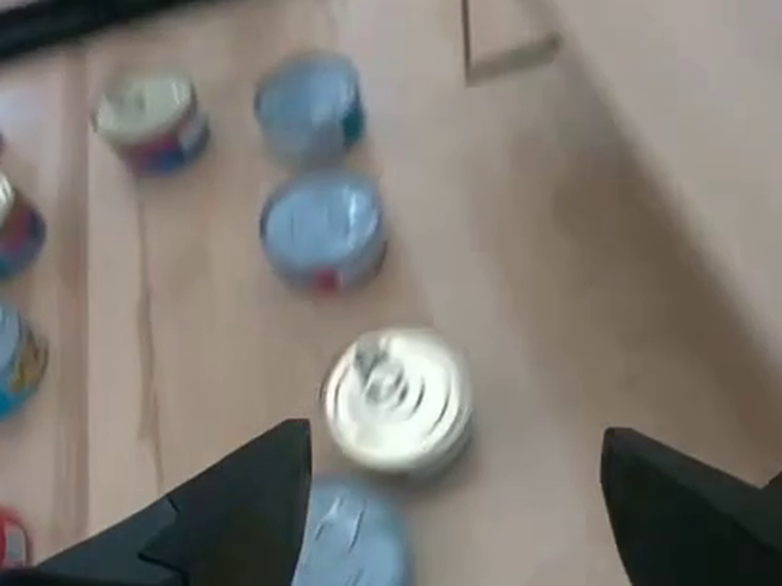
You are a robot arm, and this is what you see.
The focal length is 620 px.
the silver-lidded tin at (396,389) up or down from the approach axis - Down.
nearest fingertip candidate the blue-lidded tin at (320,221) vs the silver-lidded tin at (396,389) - The silver-lidded tin.
